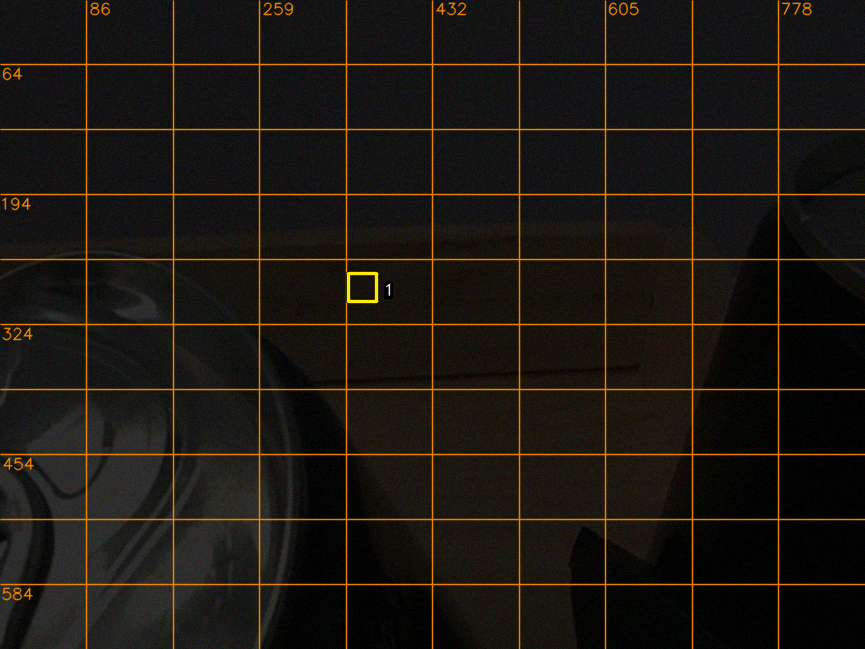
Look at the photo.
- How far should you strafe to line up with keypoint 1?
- 0.5 cm right
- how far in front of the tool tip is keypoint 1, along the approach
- about 13.4 cm
